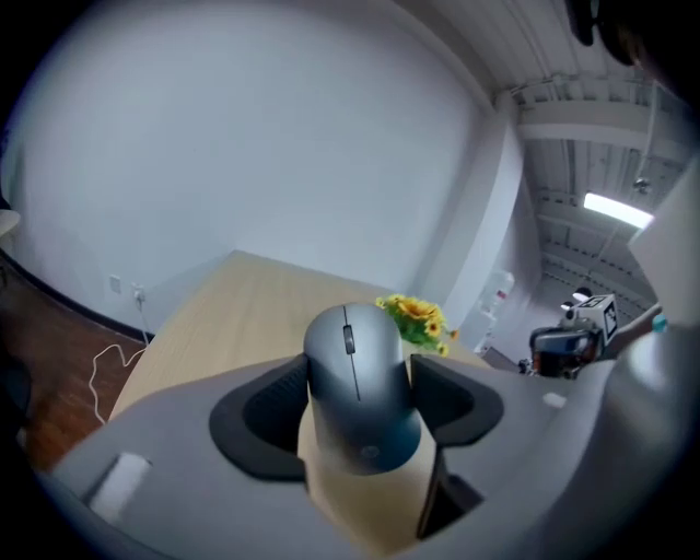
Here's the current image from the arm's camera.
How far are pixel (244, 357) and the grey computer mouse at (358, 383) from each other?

0.252 m.

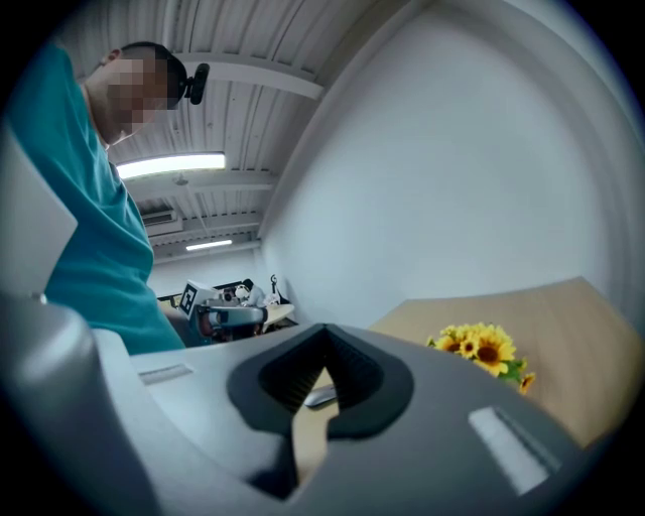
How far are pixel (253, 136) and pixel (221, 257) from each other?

4.026 m.

